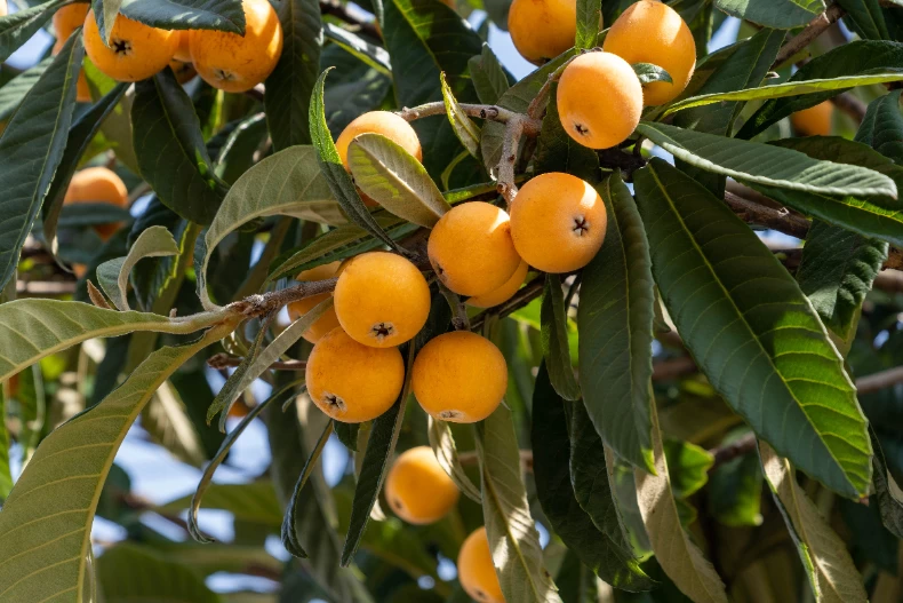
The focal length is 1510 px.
1. Depth reading at the green leaf at (753, 331)?
a. 23.5 inches
b. 41.6 inches
a
2. How far into the scene is the loquat fruit at (558, 222), counting from the camera?
a. 23.7 inches
b. 51.9 inches
a
3. How far into the scene is the point at (688, 237), counting from the camera?
a. 15.3 inches
b. 40.5 inches
c. 65.7 inches
d. 24.9 inches
d
4. I want to know how far the green leaf at (753, 331) is from the loquat fruit at (558, 222).
a. 1.6 inches
b. 3.5 inches
b
5. I'd like to know which is nearer the camera: the point at (20, 187) or the point at (650, 42).
a. the point at (20, 187)
b. the point at (650, 42)
b
6. How much is the distance from the point at (552, 496) to the point at (688, 237)?
a. 5.5 inches
b. 7.8 inches
b
